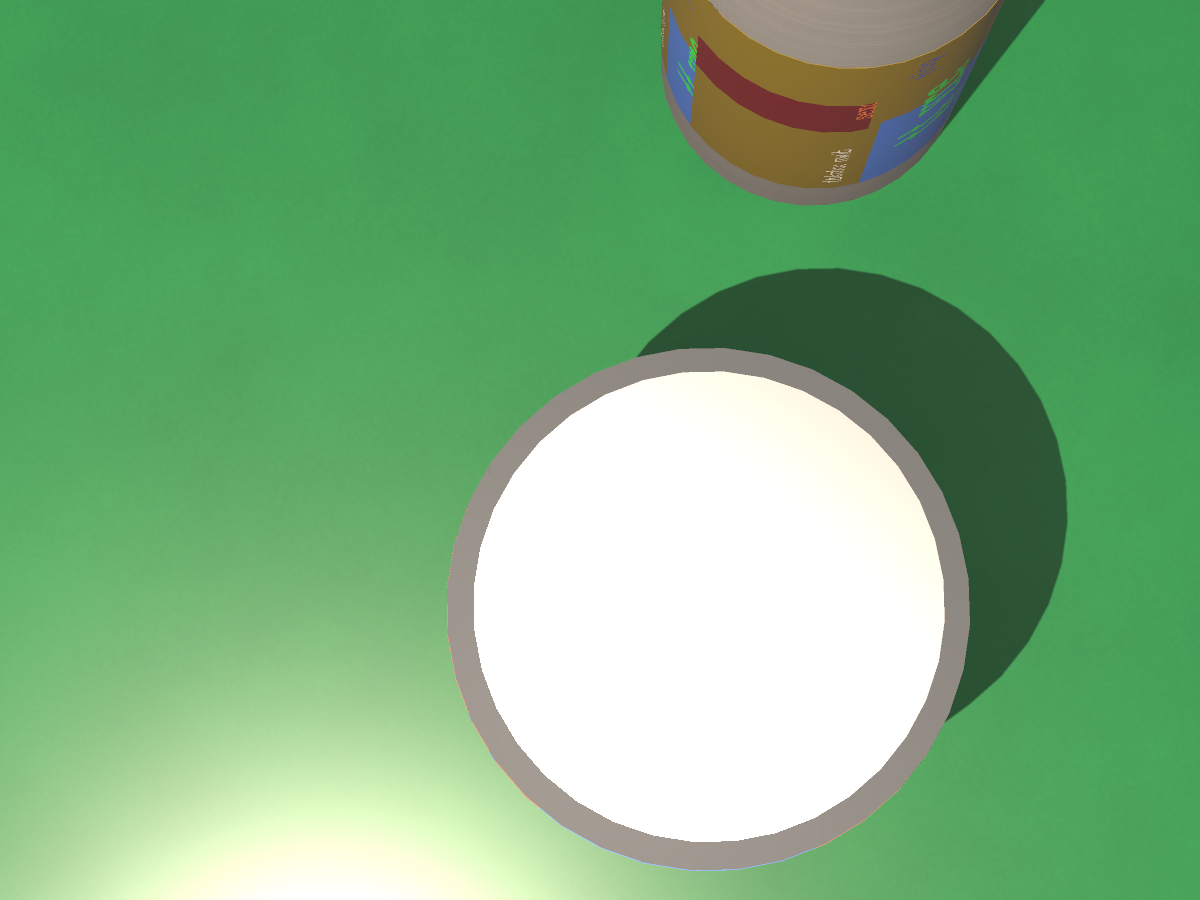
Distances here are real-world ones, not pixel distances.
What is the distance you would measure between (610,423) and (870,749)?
58 millimetres

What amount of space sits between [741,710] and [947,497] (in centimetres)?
12.5

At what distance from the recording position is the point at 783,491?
401 mm

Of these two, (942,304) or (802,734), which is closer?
(802,734)

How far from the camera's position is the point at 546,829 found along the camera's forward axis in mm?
505

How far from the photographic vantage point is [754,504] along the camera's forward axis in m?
0.40

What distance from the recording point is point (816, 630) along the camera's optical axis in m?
0.40

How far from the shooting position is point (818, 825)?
396 millimetres

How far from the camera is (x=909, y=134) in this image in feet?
1.57

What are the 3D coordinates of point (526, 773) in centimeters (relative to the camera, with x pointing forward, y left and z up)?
(39.8, 1.0, -4.5)

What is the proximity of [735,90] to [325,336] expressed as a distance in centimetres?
10.0

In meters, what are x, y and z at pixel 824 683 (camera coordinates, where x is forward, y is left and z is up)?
(0.398, -0.031, -0.033)

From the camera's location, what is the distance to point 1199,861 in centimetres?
50.3

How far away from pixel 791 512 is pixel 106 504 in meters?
0.16

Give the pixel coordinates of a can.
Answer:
(708, 609)

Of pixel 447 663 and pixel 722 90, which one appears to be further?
pixel 447 663

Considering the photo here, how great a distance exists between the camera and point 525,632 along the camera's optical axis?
1.309ft
